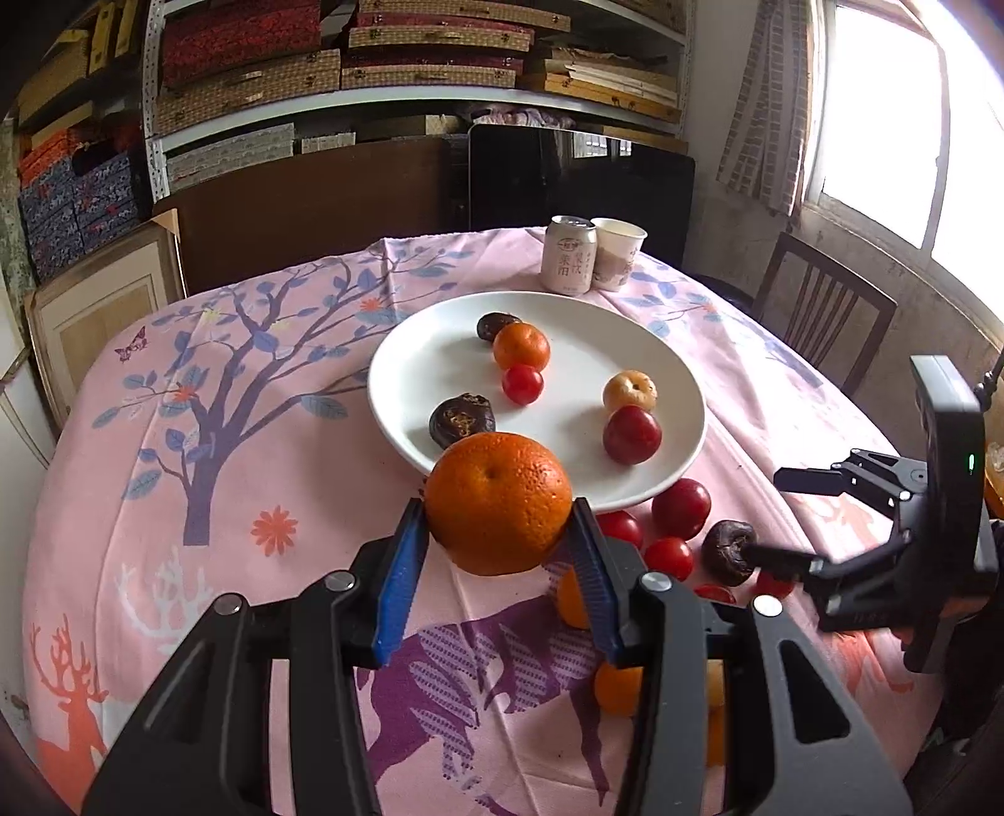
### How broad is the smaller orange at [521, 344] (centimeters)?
4.5 cm

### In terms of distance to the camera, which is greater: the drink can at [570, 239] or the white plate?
the drink can

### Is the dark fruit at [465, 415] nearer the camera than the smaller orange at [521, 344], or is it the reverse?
the dark fruit

